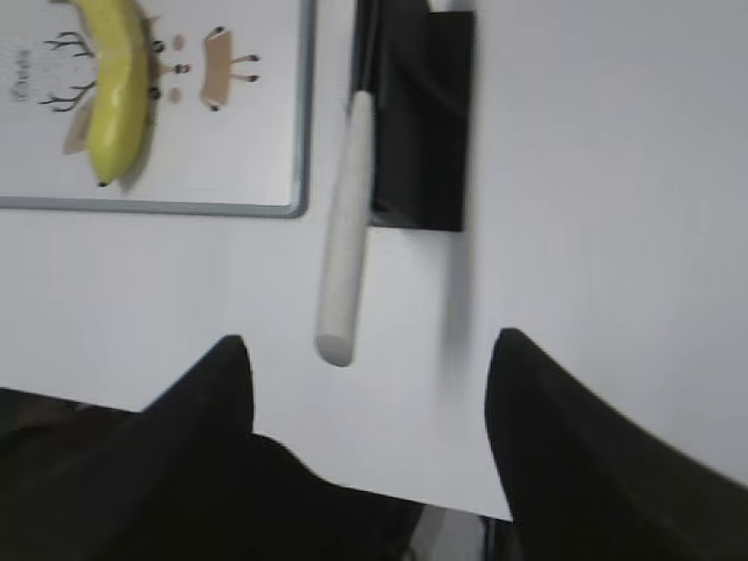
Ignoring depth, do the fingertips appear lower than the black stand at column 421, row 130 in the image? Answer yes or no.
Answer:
Yes
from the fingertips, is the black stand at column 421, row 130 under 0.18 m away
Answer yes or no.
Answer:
No
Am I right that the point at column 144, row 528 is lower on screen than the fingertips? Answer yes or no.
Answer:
Yes
